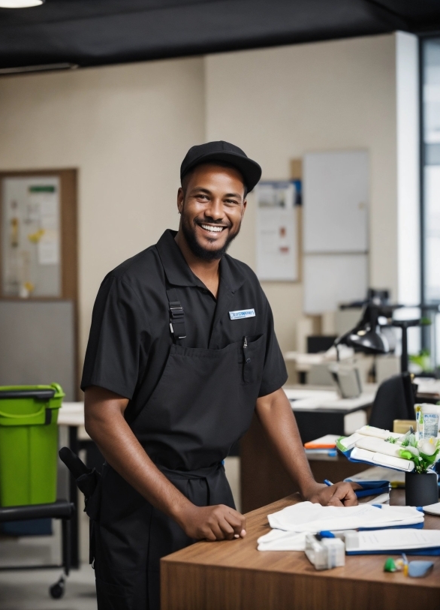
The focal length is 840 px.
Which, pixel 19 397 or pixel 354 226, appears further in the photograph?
pixel 354 226

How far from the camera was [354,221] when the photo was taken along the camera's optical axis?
6.24 meters

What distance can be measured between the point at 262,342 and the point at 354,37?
15.3 feet

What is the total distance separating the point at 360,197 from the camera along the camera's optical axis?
6.23 meters

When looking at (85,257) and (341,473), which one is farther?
(85,257)

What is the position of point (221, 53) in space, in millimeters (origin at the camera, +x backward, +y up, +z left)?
(-6524, 1962, -9)

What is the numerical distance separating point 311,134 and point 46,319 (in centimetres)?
266

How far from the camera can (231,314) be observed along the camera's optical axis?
208 cm

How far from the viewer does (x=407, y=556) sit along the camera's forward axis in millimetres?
1559

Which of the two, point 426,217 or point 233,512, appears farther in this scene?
point 426,217

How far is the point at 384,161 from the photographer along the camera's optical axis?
6190mm

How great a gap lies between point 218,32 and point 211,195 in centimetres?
445

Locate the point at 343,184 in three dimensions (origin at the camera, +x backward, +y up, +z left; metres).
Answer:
(-6.26, 0.90, -0.92)

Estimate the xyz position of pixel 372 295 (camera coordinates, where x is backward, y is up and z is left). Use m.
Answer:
(-5.84, 0.07, -1.07)

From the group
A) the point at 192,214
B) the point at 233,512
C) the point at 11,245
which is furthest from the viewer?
the point at 11,245

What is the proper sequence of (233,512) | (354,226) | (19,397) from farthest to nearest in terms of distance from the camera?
(354,226)
(19,397)
(233,512)

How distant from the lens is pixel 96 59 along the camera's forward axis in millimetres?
6769

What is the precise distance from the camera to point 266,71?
6400mm

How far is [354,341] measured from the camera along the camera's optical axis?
3143 mm

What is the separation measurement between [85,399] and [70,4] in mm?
4075

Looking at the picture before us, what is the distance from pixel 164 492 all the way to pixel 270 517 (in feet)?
0.77

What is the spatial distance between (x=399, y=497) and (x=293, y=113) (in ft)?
15.3

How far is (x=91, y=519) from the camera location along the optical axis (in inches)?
81.4
